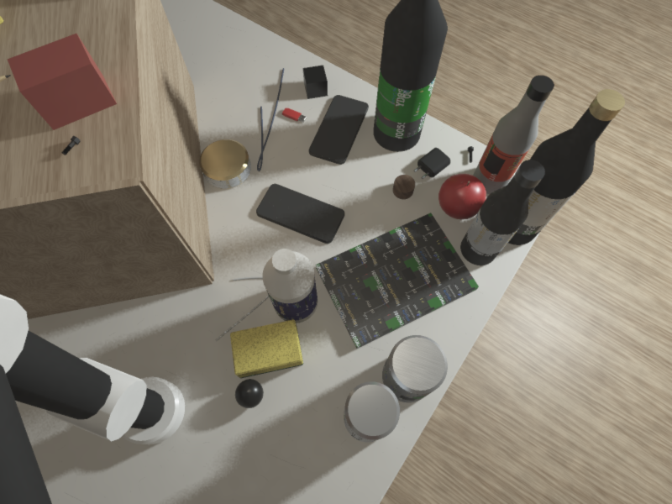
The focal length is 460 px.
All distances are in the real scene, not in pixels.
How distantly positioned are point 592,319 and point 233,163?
1.275 metres

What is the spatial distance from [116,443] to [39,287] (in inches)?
9.47

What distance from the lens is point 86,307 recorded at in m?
0.727

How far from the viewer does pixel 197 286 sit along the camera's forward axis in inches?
29.19

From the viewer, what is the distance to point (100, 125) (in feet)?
1.645

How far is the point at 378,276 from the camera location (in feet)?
2.399

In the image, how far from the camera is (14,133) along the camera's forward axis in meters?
0.497

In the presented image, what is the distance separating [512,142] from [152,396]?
0.612m

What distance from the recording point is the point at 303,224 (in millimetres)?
776

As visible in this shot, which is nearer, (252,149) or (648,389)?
(252,149)

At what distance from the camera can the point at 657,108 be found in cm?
183.1

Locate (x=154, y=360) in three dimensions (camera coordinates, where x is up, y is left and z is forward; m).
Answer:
(-0.163, 0.272, 0.695)

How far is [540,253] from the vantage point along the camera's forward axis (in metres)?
1.585

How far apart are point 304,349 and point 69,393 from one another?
345 millimetres

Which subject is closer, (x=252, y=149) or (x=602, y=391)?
(x=252, y=149)

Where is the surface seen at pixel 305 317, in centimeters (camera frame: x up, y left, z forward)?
(-10.0, 4.7, 70.5)

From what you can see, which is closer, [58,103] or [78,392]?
[78,392]
